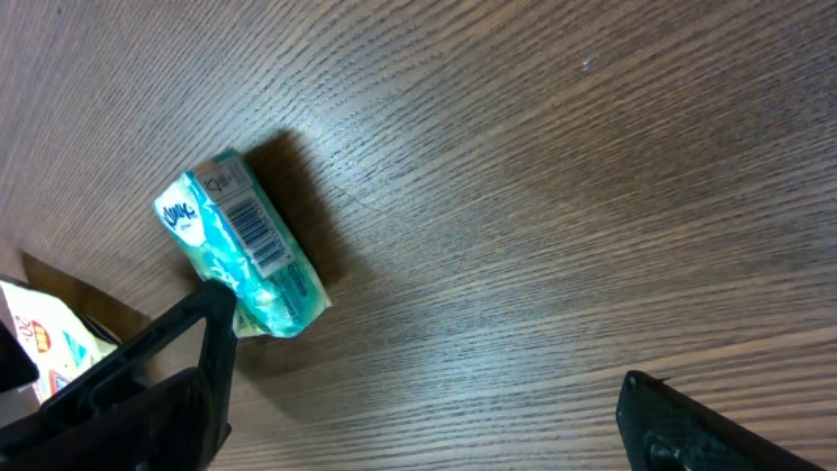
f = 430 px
[request] What is the true length of the wipes packet near (213, 208), not its size in pixels? Tell me briefly.
[reply] Maybe 71 mm.
[request] In this picture, how far from the camera is the wipes packet near (213, 208)? Answer in a sentence.
[reply] I'd estimate 149 mm.
